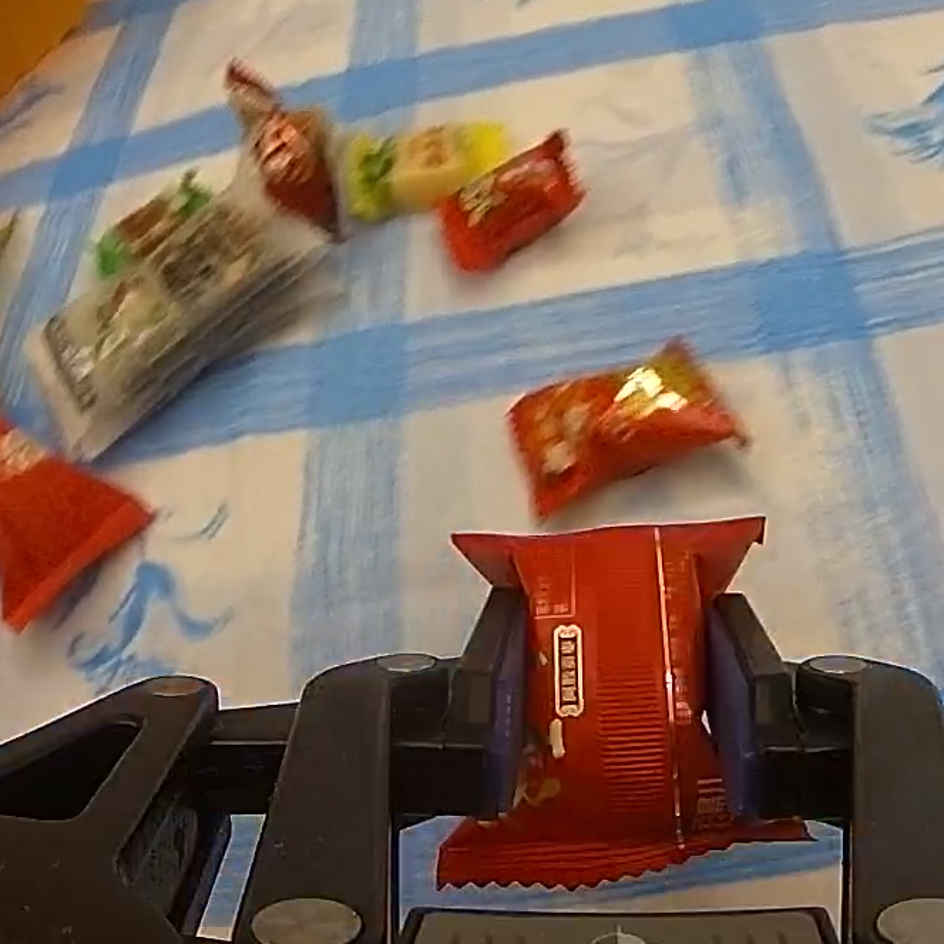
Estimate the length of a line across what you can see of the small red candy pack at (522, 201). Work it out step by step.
Real size ~ 3.7 cm
Edges: (447, 246), (572, 172)
Size in pixels = sqrt((572 - 447)**2 + (246 - 172)**2) = 145 px
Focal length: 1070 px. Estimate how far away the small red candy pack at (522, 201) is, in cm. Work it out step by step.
Distance from the camera = focal length * real size / size in pixels = 1070 * 3.7 / 145 = 27.3 cm
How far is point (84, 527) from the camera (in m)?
0.23
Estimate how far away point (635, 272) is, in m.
0.27
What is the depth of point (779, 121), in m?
0.30
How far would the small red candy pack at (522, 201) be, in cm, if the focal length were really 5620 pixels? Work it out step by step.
Distance from the camera = focal length * real size / size in pixels = 5620 * 3.7 / 145 = 143.4 cm
